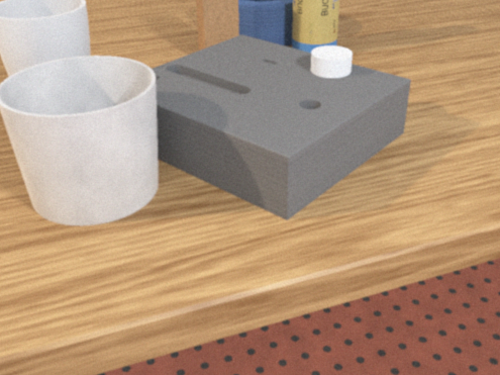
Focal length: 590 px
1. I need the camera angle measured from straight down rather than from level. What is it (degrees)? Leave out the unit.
57
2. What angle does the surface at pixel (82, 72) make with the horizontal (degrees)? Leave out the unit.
86
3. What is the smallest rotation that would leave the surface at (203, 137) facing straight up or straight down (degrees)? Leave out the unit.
90
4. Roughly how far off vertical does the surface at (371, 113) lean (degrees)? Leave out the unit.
0
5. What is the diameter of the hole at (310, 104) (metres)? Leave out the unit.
0.016
